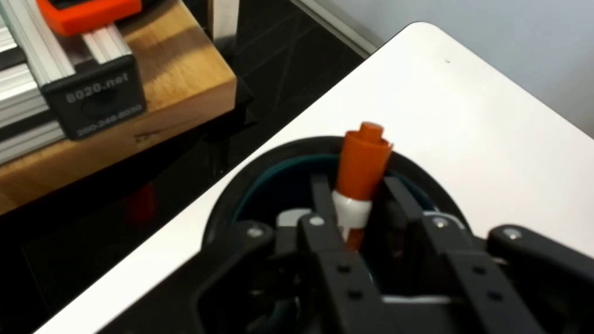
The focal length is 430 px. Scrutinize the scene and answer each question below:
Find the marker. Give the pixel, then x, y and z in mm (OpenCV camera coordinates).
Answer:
(364, 168), at (26, 0, 165)

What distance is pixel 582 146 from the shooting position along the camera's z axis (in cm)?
32.4

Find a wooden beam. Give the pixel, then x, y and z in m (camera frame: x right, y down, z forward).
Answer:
[191, 66], at (-0.055, -0.053, 0.220)

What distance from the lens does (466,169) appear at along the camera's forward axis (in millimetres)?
297

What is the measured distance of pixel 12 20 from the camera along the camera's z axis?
167 mm

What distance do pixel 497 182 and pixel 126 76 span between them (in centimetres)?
24.4

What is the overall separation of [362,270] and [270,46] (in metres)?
1.335

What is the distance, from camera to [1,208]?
193 millimetres

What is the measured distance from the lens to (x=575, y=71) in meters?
0.993

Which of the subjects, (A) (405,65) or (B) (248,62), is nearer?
(A) (405,65)

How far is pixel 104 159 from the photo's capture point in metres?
0.210

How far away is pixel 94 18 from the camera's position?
0.554 feet

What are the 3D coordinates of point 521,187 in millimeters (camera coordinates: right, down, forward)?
(151, 14, 298)

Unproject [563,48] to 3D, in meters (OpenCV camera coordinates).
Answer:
(0.590, -0.264, 0.976)

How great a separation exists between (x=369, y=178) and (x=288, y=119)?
1.094 meters

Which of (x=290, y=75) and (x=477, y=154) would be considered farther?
(x=290, y=75)

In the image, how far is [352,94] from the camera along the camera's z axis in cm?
30.9

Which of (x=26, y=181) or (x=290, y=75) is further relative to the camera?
(x=290, y=75)

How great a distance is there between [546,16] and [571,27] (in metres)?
0.056
